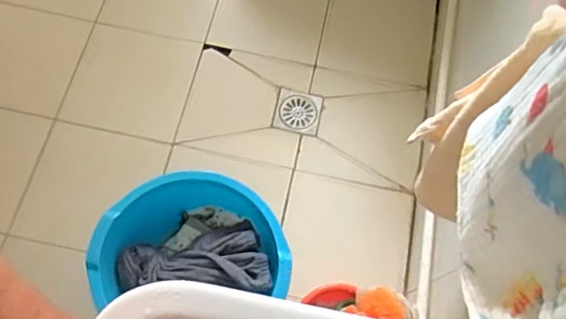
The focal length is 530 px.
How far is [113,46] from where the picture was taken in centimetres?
140.8

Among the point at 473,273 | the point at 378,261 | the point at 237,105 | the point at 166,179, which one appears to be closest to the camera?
the point at 473,273

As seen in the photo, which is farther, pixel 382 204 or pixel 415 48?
pixel 415 48

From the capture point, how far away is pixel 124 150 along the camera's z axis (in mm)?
1281

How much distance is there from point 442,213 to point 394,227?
462 millimetres

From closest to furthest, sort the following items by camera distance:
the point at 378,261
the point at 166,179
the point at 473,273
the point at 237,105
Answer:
1. the point at 473,273
2. the point at 166,179
3. the point at 378,261
4. the point at 237,105

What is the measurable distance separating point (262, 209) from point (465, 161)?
0.556m

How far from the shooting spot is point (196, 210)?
1159mm

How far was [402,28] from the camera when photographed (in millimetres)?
1451

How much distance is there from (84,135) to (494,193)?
3.575ft

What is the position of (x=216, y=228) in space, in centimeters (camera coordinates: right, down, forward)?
(-14.4, 15.1, 115.6)

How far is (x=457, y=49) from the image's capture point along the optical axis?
1309mm

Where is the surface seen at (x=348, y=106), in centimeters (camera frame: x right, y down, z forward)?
(16.8, -13.6, 136.2)

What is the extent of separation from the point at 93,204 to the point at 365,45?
816 millimetres

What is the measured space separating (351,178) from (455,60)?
395 mm

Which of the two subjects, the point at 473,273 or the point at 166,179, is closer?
the point at 473,273

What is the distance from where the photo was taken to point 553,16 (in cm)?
52.9

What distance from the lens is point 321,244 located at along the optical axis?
1.224 metres

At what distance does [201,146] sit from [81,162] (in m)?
0.291

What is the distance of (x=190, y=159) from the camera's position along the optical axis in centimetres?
127.7

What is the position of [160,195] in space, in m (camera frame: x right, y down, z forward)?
(-0.253, 0.074, 1.091)

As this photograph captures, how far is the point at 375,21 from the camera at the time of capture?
147.2cm

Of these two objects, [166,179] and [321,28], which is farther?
[321,28]
